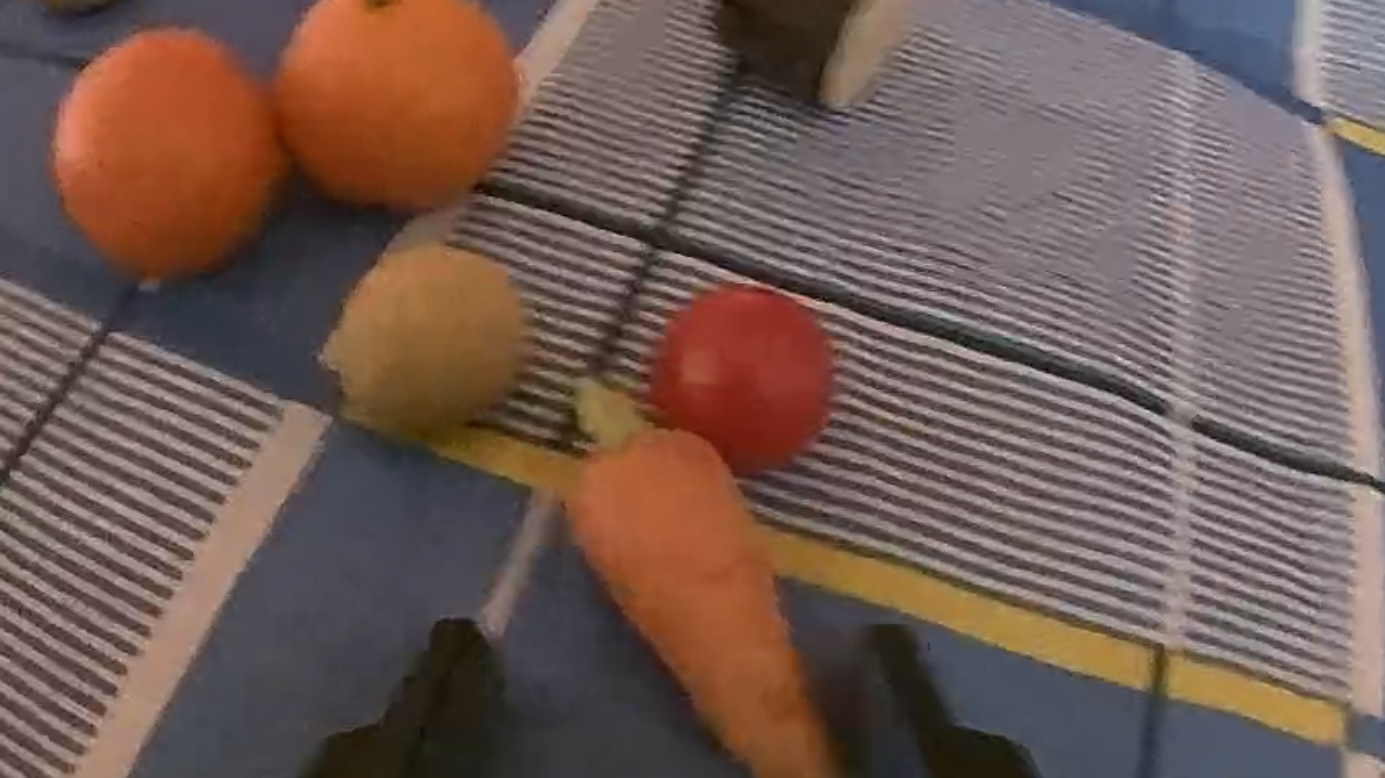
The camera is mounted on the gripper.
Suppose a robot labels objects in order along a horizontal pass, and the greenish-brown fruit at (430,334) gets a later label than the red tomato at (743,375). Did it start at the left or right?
right
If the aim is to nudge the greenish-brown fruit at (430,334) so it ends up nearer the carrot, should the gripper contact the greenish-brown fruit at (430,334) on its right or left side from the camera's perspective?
left
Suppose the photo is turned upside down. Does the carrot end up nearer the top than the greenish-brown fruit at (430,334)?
yes
